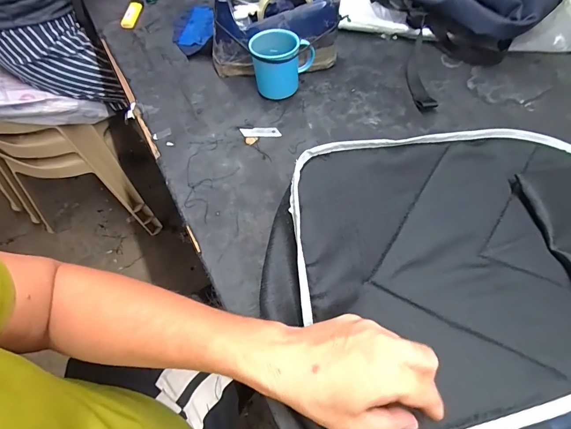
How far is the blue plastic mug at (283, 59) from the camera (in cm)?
55.6
